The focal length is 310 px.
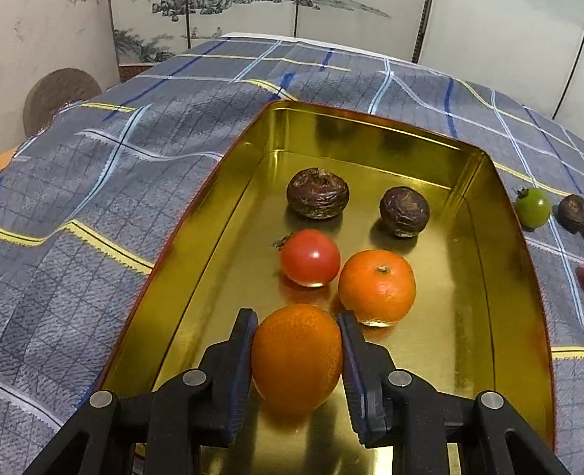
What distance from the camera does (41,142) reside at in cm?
26.9

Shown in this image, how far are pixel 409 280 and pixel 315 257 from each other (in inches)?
1.92

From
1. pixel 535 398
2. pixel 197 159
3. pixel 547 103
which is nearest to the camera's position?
pixel 535 398

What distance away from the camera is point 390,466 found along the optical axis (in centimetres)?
11.2

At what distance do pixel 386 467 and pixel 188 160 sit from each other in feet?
0.78

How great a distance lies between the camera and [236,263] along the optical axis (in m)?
0.18

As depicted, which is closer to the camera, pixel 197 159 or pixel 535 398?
pixel 535 398

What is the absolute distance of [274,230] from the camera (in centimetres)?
20.2

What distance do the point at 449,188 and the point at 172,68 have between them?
42.1 centimetres

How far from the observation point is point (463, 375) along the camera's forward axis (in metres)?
0.14

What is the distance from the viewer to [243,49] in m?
0.48

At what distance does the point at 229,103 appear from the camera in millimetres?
267

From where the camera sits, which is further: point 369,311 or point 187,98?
point 187,98

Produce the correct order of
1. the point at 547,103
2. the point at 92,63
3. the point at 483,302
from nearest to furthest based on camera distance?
1. the point at 483,302
2. the point at 547,103
3. the point at 92,63

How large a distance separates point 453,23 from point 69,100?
156.4 cm

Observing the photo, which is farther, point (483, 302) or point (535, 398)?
point (483, 302)

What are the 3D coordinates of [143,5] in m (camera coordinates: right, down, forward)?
(-0.696, -1.073, 1.039)

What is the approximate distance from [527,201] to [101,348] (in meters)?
0.32

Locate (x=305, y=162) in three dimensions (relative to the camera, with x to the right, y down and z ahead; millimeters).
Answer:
(11, -60, 248)

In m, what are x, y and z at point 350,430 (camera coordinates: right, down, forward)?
(0.027, 0.089, 0.124)

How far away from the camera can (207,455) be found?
112 millimetres

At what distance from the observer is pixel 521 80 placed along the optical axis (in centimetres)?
66.1

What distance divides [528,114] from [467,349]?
554 millimetres
